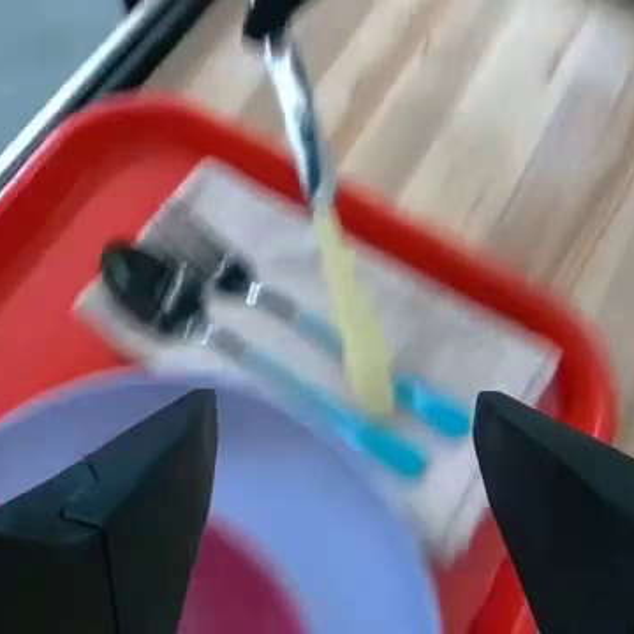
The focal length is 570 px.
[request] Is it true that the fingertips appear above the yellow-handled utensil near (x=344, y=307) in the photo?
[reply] no
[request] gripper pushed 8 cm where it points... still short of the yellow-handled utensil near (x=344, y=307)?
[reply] yes
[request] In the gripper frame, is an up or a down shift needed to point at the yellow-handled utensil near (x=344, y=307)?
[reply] down
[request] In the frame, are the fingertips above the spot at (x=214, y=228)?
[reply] no
